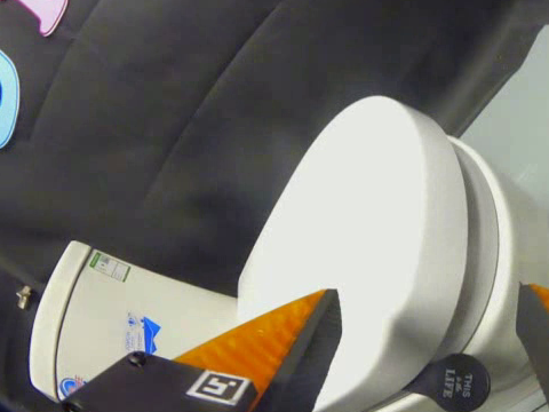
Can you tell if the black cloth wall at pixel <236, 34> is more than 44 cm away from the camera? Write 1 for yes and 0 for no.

1

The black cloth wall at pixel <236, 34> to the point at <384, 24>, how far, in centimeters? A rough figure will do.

Around 29 cm.

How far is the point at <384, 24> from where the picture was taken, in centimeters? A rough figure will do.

62 cm.

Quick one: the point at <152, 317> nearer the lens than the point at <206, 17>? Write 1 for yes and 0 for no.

1

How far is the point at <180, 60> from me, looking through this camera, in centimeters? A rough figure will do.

I'd say 68 cm.

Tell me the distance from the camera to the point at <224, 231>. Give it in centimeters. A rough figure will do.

The depth is 93 cm.

